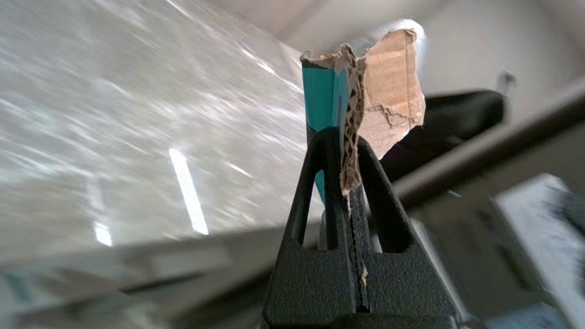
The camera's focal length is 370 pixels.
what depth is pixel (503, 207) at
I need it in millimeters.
roughly 597 mm
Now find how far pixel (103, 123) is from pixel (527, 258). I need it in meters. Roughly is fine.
roughly 0.64 m
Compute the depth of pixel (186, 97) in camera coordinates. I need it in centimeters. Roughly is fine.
roughly 55 cm
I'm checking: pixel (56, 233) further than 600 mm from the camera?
nope
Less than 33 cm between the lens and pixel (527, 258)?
nope
